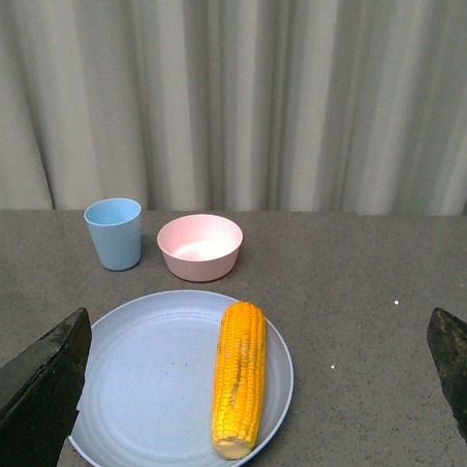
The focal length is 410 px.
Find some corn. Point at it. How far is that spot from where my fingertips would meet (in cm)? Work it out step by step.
Where the fingertips would meet: pixel (249, 318), depth ≈ 10.0 cm
Corn: pixel (239, 391), depth ≈ 36.0 cm
Forward = object depth - fingertip depth = 36.0 - 10.0 = 26.0 cm
Right of the fingertips ≈ 1.1 cm
Down from the fingertips ≈ 12.2 cm
Distance = sqrt(forward^2 + right^2 + down^2) = sqrt(26.0^2 + 1.1^2 + 12.2^2) = 28.7 cm
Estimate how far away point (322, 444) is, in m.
0.363
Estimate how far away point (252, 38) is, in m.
0.605
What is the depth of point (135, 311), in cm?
48.4
